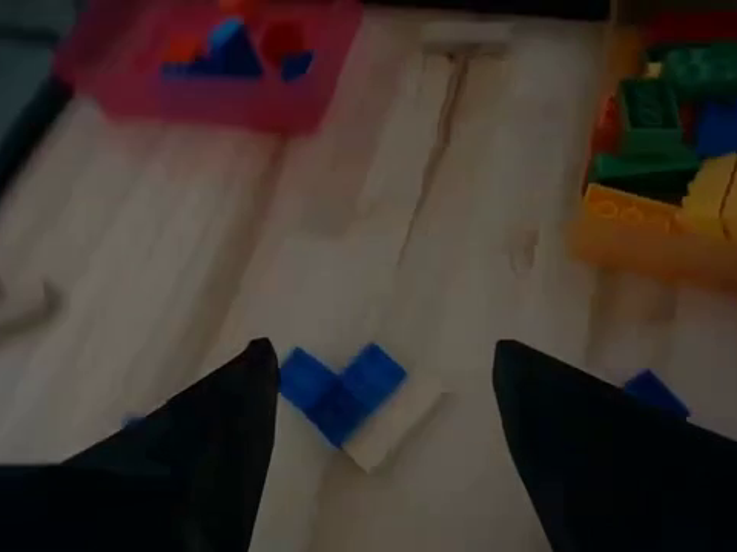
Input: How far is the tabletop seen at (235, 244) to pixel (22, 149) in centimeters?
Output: 26.7cm
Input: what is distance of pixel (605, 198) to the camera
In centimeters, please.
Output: 34.0cm
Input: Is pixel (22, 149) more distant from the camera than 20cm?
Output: yes
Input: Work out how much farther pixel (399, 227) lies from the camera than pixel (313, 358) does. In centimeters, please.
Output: 5.6cm
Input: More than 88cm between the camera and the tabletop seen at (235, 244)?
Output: no
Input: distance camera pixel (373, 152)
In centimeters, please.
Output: 42.0cm
